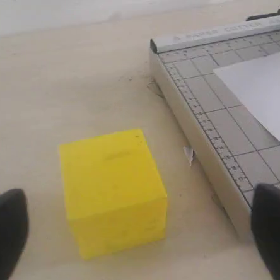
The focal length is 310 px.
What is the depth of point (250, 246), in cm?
22.2
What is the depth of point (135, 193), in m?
0.185
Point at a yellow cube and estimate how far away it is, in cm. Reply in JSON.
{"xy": [111, 189], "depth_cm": 18.7}
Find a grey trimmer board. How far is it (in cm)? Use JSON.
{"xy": [205, 119], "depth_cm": 26.1}
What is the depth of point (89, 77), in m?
0.368
